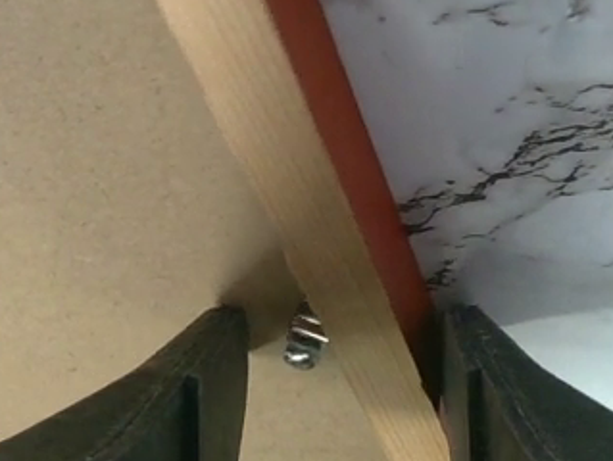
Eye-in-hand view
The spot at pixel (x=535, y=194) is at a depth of 126 millimetres.
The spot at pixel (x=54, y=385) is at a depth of 181 millimetres.
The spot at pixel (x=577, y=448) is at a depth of 76 millimetres.
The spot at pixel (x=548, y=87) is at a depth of 113 millimetres.
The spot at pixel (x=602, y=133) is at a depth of 115 millimetres.
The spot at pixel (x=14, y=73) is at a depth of 132 millimetres.
